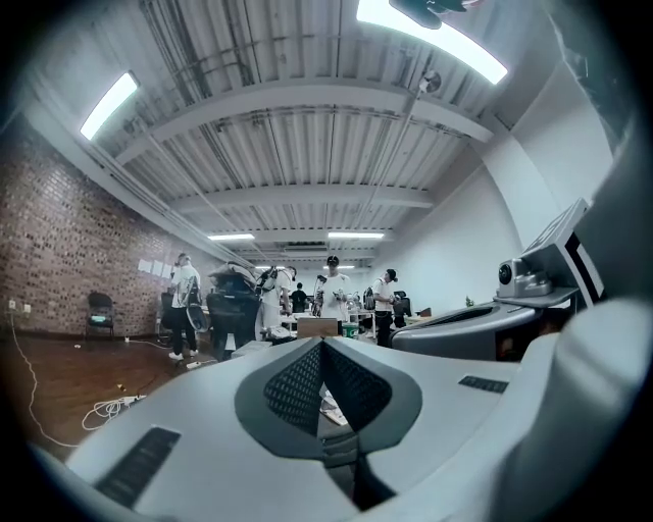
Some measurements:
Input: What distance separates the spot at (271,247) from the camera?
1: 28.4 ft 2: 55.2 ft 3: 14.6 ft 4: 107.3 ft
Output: 3
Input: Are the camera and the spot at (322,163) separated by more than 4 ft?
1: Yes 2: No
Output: 1
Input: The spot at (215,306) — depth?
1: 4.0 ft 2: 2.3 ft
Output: 1
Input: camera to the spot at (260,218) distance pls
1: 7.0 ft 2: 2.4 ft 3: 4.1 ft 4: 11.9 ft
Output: 4
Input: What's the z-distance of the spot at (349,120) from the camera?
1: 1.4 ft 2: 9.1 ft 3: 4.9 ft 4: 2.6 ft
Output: 3
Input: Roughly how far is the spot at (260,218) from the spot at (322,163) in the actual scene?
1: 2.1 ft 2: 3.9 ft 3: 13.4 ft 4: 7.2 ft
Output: 4
